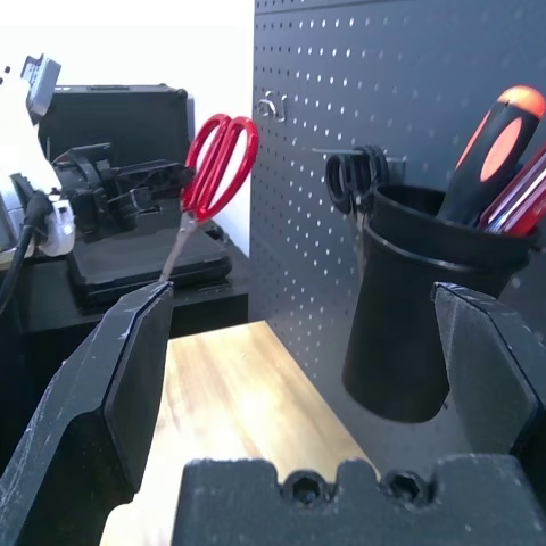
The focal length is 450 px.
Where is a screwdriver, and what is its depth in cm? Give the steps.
Location: (495, 148)
Opposite edges: (467, 143), (514, 168)
Size in the image = √((514 - 467)² + (168 - 143)²) = 53 px
Physical size ≈ 2.5 cm
Depth = focal length × physical size / size in the image = 450 × 2.5 / 53 = 21.2 cm
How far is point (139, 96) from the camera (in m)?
1.293
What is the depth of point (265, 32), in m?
0.539
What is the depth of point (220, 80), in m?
1.141
